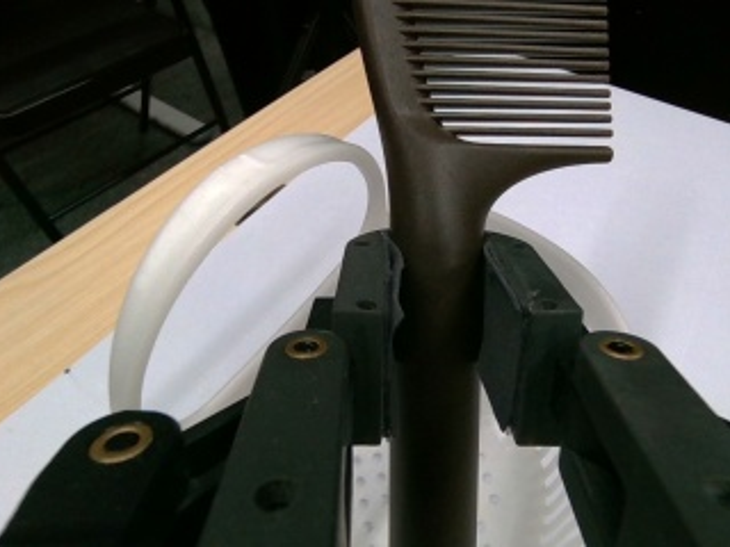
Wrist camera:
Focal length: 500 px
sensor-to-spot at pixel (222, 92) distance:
150.7 cm
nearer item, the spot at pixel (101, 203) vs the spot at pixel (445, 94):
the spot at pixel (445, 94)
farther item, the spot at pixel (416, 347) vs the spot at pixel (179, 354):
the spot at pixel (179, 354)
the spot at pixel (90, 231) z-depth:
32.0 cm
